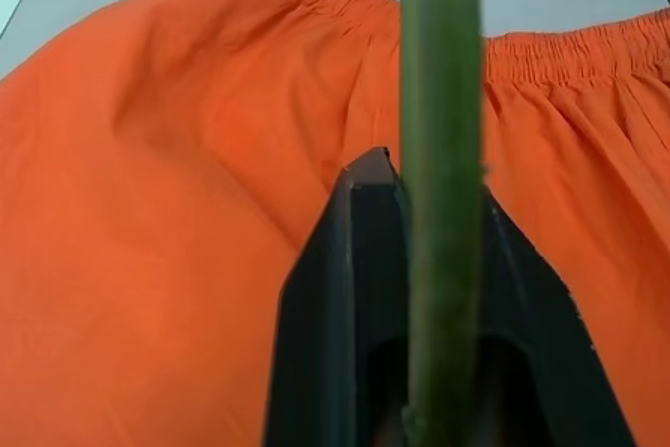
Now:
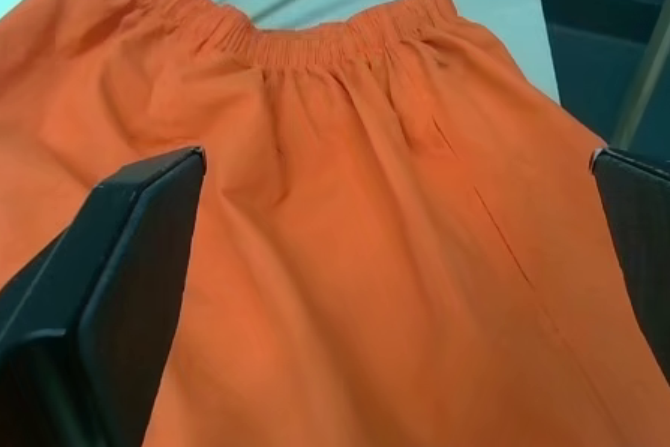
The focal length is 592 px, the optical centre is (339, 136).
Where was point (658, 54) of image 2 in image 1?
hidden
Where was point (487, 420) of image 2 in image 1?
out of view
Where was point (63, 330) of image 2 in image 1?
on the gripper
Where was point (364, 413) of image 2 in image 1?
out of view
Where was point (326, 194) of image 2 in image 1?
hidden
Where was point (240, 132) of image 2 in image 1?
hidden
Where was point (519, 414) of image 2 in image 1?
out of view
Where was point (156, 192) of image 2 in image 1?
on the gripper
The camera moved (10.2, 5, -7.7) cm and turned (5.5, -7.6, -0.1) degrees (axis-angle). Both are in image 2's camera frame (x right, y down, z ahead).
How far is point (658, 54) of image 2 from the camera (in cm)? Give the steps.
In image 1: hidden, so can't triangulate
Depth ~ 80.8 cm
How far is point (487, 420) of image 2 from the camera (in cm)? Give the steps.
In image 1: out of view, so can't triangulate
Depth ~ 20.1 cm
